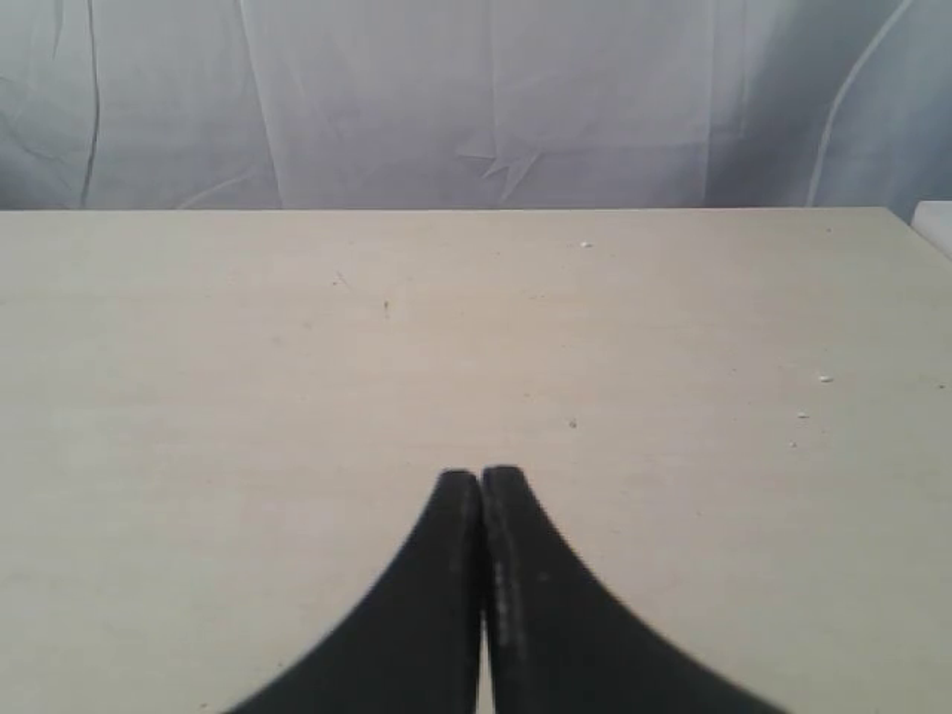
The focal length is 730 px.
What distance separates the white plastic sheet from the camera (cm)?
approx. 82.6 centimeters
